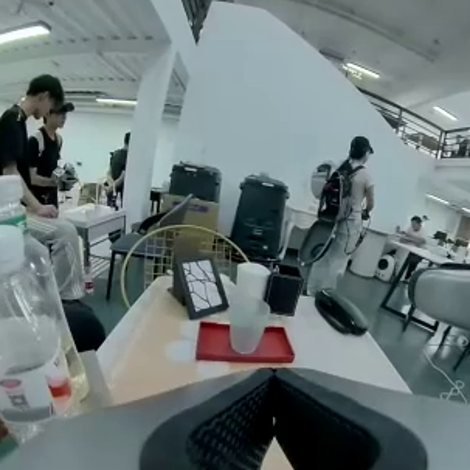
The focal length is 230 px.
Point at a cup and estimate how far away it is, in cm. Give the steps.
Location: (245, 314)
Endpoints: (248, 297), (248, 352)
Apparent size = 352 − 297 = 55 px
True size ≈ 11.2 cm
Distance from the camera = focal length × true size / apparent size = 230 × 11.2 / 55 = 46.8 cm
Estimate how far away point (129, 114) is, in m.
3.73
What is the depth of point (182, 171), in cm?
238.1
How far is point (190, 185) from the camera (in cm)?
244.2
